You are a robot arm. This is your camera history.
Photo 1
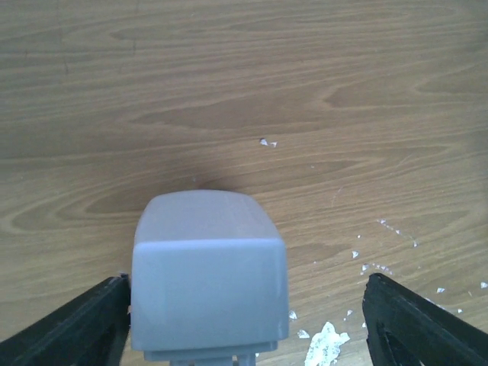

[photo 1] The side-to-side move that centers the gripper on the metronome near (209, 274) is 9 mm left.
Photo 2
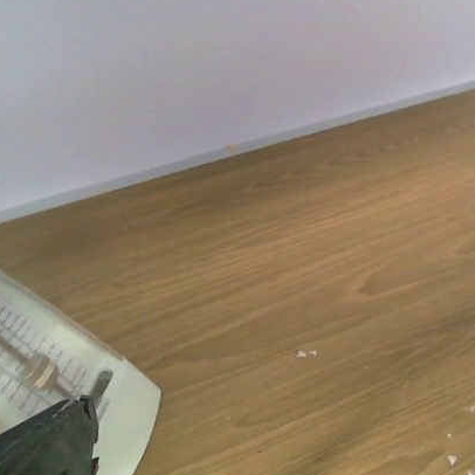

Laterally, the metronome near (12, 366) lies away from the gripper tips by 142 mm left.
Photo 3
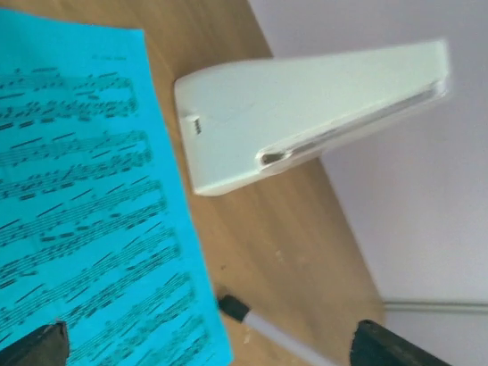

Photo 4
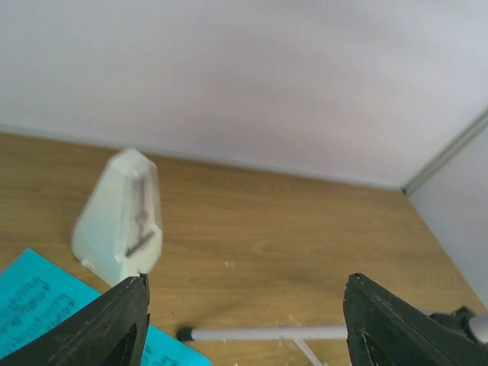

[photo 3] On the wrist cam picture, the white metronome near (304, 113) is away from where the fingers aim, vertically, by 31 mm up.
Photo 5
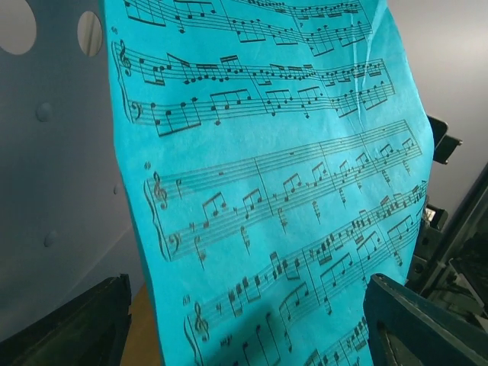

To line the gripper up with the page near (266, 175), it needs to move 8 mm right.
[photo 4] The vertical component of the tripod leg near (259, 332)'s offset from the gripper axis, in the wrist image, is 232 mm down.
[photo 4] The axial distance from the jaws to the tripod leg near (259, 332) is 168 mm.
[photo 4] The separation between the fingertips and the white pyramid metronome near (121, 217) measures 294 mm.
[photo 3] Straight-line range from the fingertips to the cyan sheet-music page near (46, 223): 141 mm.
